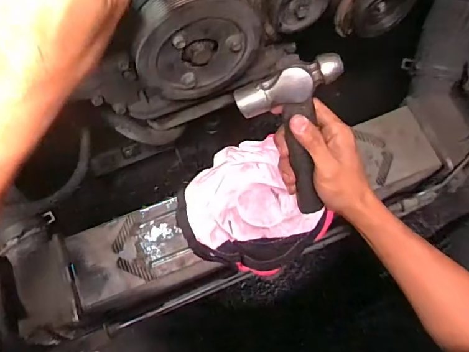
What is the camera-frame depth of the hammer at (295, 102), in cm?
43.3
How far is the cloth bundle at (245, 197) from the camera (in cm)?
50.0
